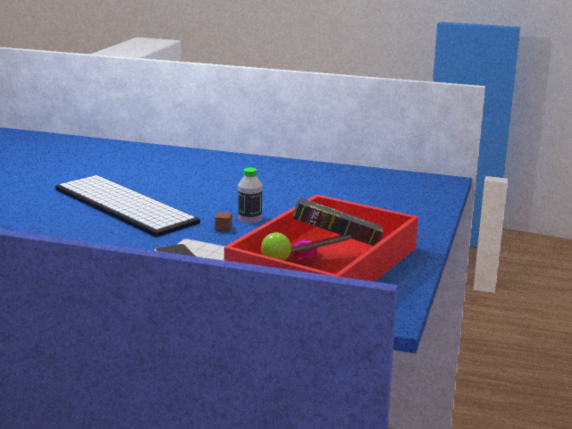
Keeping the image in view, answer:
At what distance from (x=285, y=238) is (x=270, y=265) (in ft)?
0.289

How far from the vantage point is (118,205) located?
85.99 inches

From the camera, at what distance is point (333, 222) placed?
191.3cm

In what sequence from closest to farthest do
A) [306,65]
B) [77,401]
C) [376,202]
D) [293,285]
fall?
[293,285], [77,401], [376,202], [306,65]

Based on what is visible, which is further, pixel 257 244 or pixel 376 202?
pixel 376 202

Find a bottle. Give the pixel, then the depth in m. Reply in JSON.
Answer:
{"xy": [249, 197], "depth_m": 2.112}

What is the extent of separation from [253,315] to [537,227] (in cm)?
340.0

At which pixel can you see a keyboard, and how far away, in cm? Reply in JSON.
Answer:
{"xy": [128, 206], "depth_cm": 218.0}

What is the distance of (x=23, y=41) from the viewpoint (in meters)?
5.286

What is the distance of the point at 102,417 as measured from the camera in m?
1.401

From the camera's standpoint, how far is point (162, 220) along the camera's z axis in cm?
209.5

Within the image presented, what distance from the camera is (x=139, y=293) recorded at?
1.300 metres

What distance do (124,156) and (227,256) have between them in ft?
2.997

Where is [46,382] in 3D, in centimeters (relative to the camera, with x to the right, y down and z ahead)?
(-37.9, 26.6, 141.0)

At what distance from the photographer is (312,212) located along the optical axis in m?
1.905

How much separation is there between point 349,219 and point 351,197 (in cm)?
39.8

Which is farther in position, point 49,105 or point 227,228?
point 49,105

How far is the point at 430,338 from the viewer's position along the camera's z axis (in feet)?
8.833

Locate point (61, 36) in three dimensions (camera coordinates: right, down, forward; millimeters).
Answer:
(-1299, -1031, 5166)
